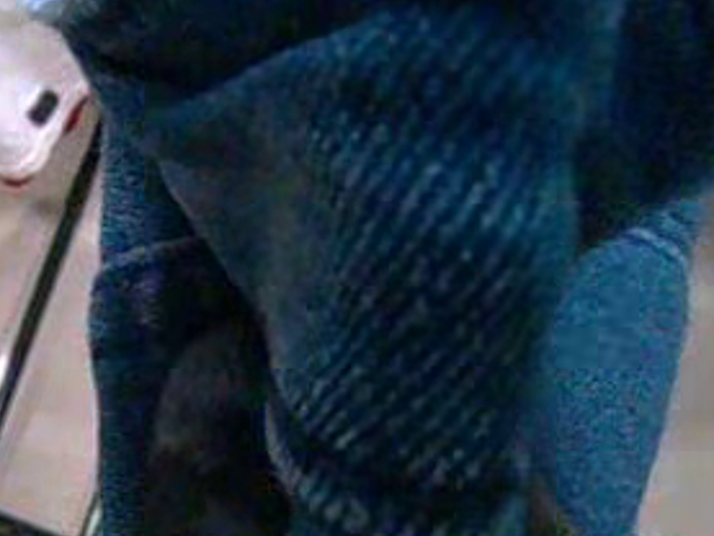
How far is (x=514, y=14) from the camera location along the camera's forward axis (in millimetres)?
56

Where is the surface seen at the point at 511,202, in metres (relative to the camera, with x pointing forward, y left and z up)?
(0.056, -0.008, 0.003)

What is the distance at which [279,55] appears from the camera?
2.36 inches

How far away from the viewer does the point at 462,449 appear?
56 millimetres

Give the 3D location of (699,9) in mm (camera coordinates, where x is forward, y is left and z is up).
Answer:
(62, -19, 14)

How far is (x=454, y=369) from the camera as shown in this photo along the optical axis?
5.5cm

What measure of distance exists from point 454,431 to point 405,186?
1.3 centimetres

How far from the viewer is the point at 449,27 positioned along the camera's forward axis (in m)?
0.056

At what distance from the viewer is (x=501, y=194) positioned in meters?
0.056

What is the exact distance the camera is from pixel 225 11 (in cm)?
6.1

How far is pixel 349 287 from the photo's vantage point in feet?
0.184

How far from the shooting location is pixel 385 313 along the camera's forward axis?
0.055m

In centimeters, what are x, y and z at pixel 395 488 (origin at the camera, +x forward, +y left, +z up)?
(5.6, -0.2, -1.2)
